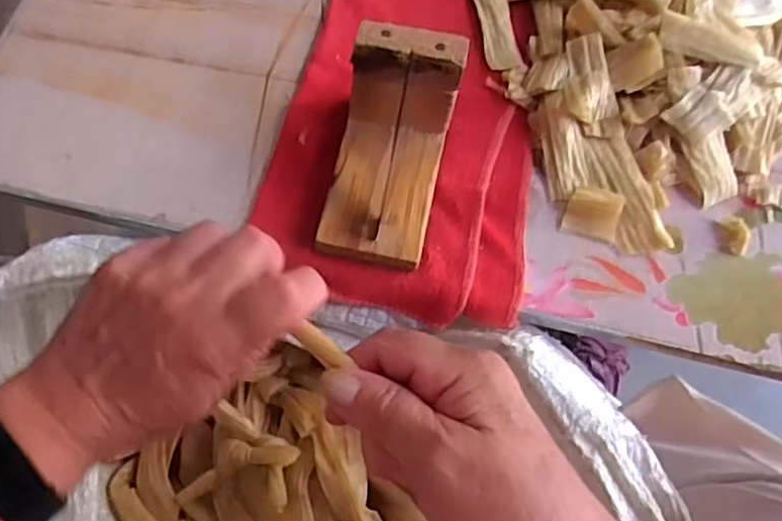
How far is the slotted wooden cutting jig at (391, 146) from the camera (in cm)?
36.0
